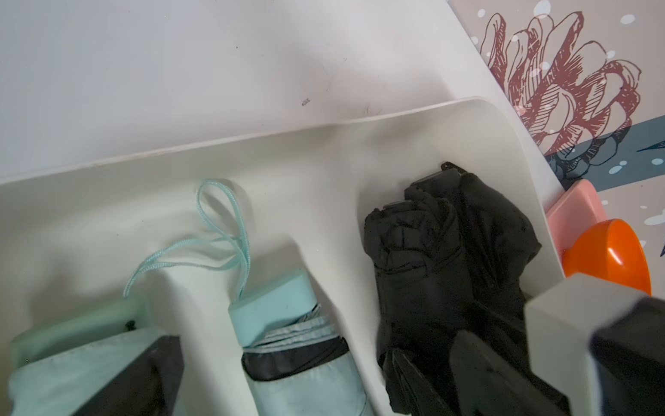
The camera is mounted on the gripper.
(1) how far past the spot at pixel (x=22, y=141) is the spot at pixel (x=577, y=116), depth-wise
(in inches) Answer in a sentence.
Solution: Relative to the camera, the spot at pixel (x=577, y=116) is deeper than the spot at pixel (x=22, y=141) by 10.9in.
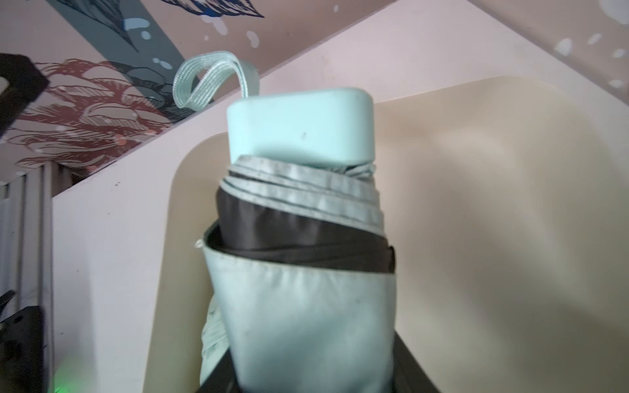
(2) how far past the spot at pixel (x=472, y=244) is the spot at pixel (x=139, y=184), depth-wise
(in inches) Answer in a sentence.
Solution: Relative to the camera, the spot at pixel (x=139, y=184) is deeper than the spot at pixel (x=472, y=244) by 3.8in.
